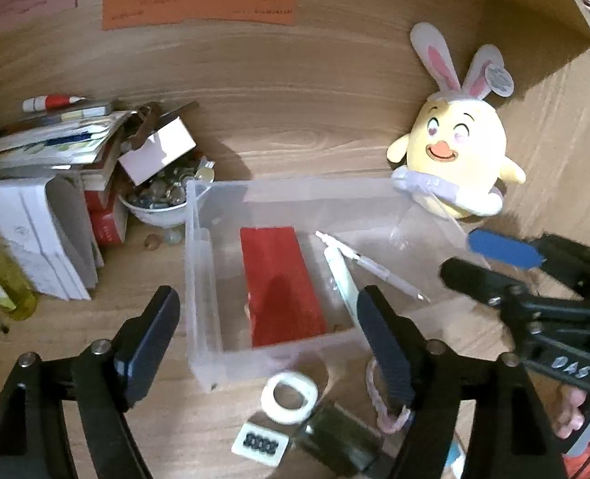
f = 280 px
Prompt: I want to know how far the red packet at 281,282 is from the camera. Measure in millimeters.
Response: ~234 millimeters

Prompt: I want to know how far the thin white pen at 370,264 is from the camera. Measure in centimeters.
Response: ~28.9 centimeters

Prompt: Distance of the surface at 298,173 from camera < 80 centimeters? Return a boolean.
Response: True

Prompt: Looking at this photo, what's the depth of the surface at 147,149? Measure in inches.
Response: ~9.0 inches

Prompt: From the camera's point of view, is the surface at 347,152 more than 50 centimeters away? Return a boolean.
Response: False

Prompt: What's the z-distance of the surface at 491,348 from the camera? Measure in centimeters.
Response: ~24.3 centimeters

